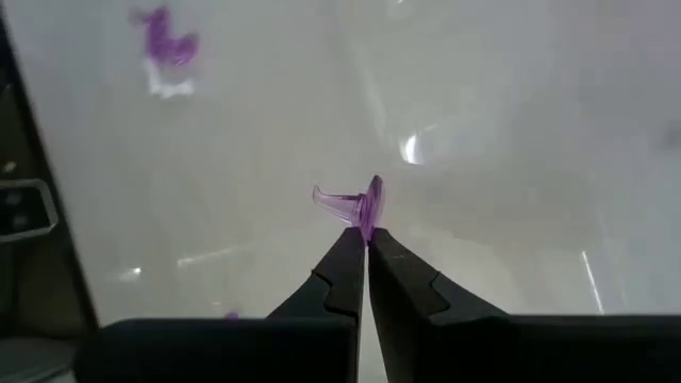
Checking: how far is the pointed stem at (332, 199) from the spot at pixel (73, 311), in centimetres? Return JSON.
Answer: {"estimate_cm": 26.8}
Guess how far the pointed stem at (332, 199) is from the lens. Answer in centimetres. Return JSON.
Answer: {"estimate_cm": 20.1}
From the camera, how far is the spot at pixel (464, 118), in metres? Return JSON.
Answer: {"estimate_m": 0.171}
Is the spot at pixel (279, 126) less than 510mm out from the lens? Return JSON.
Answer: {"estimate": true}
